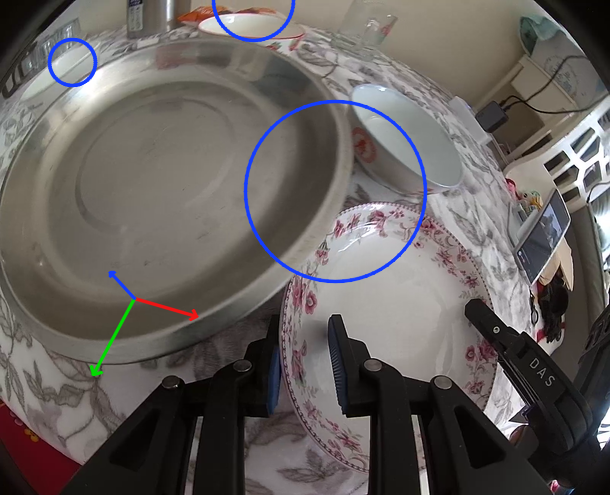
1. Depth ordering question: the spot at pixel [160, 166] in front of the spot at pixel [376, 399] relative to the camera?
no
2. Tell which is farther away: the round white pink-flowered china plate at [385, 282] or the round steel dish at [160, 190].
the round white pink-flowered china plate
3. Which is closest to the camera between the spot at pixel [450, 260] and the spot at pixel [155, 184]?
the spot at pixel [155, 184]
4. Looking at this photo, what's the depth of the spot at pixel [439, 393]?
2 inches
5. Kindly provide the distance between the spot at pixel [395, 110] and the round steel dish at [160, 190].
8 inches
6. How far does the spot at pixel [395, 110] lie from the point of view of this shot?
7 inches
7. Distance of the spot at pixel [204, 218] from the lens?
4 inches
